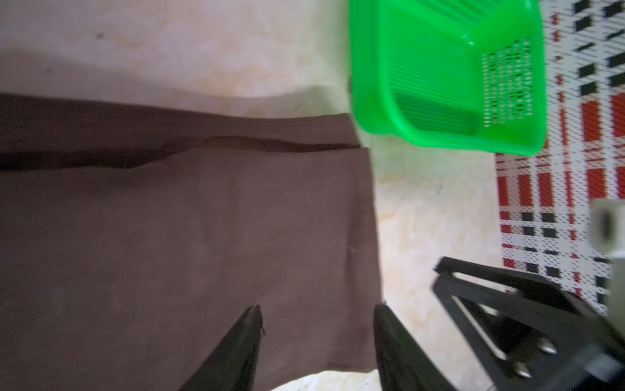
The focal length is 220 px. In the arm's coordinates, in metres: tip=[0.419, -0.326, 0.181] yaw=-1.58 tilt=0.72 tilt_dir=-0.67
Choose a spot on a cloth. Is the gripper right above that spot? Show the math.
Cloth: at (172, 217)
Spot straight below the gripper: (252, 260)
Offset right in the image ≈ -0.065 m
Offset up in the image ≈ 0.037 m
Image right, in the arm's axes = (cos(yaw), sin(yaw)) = (cos(-1.58), sin(-1.58)) = (-0.009, -1.000)
Image up, in the arm's axes = (-sin(yaw), cos(yaw)) = (1.000, -0.009)
Move = offset right · image right + offset up · image up = -0.065 · (-0.009, -1.000) + 0.037 · (1.000, -0.009) = (0.038, 0.065) m
Goal = tip + move = (0.419, -0.326) + (0.038, 0.065) = (0.457, -0.261) m
Length of the move = √(0.038² + 0.065²) = 0.075 m
Lined up (within 0.02 m)? 0.075 ≥ 0.02, so no
